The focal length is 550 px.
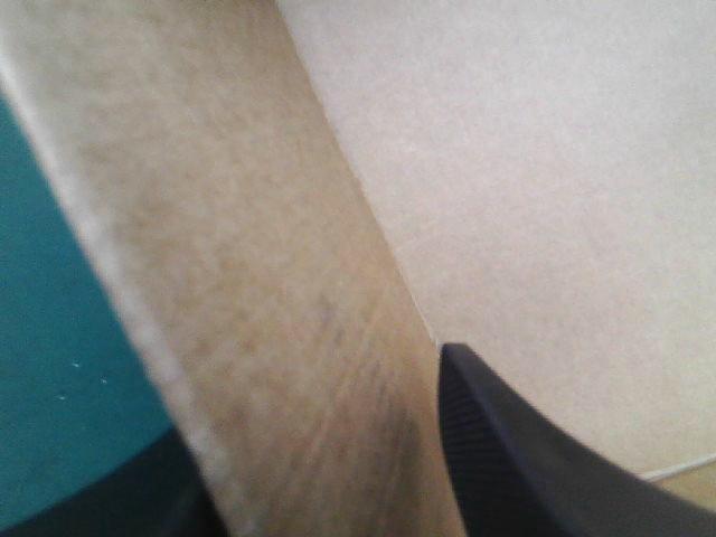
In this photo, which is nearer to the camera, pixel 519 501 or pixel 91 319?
pixel 519 501

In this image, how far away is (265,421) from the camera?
0.075m

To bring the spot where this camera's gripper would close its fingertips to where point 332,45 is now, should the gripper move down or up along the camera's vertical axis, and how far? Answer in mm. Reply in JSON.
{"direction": "up", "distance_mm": 84}

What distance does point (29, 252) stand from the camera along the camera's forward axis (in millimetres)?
173

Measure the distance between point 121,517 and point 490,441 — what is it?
0.167 feet

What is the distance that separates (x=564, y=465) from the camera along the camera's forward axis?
0.073 m

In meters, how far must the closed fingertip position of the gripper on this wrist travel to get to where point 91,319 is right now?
0.101

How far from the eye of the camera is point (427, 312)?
161 mm

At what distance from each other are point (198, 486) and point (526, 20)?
129mm

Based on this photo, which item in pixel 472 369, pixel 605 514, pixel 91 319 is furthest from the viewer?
pixel 91 319

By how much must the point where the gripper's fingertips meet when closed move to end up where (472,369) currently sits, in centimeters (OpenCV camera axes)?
(2.0, -0.8, -1.8)

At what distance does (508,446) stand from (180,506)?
0.143 feet

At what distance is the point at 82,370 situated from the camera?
18.1 centimetres

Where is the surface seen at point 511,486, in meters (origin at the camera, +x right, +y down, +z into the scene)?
(0.021, 0.032, 0.073)

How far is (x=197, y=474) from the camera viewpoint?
2.81 inches

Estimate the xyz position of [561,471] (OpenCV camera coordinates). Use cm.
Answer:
(2.6, 3.0, 7.1)

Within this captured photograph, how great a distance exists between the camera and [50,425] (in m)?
0.186

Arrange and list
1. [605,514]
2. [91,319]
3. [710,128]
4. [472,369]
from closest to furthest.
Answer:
[605,514], [472,369], [710,128], [91,319]

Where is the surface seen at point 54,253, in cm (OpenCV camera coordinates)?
(-9.3, 0.4, 17.3)

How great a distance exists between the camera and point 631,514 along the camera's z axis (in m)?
0.061

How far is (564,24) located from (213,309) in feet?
0.382

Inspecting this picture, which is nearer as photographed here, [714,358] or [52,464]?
[714,358]

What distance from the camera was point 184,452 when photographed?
0.253 ft

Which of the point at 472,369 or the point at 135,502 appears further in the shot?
the point at 472,369

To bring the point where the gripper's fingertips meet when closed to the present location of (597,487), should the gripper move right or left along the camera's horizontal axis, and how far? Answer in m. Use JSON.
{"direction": "right", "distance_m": 0.028}
